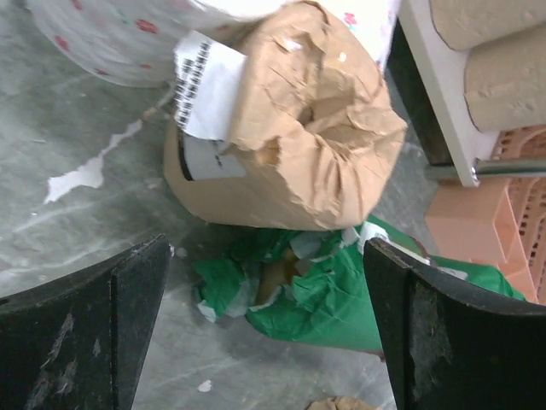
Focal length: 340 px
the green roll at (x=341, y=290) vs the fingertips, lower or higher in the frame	lower
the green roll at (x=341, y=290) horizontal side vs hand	right
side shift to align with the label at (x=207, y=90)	2.6 centimetres to the left
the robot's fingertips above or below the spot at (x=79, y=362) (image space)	above
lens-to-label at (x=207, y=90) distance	13.5 centimetres
